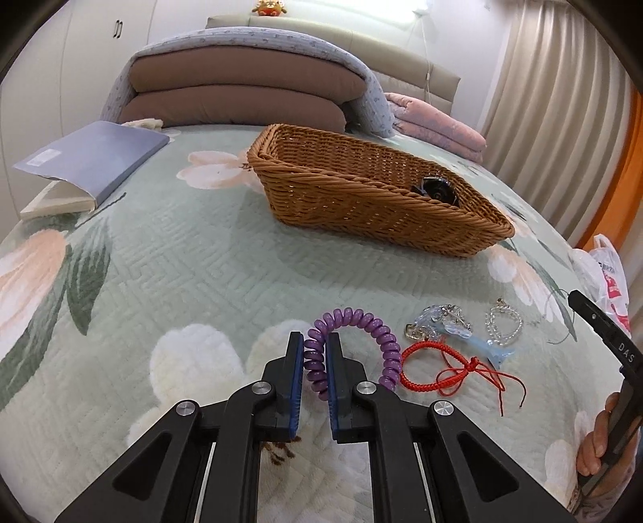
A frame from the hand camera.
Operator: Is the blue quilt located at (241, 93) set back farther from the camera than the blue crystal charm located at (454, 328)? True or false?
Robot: true
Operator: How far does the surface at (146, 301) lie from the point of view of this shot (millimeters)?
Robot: That's 134 mm.
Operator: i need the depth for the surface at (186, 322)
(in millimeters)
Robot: Maybe 132 mm.
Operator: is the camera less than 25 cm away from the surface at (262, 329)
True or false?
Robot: true
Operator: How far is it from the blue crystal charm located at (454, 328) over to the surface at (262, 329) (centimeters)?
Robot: It's about 13.5 cm.
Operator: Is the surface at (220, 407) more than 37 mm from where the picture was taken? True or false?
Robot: true
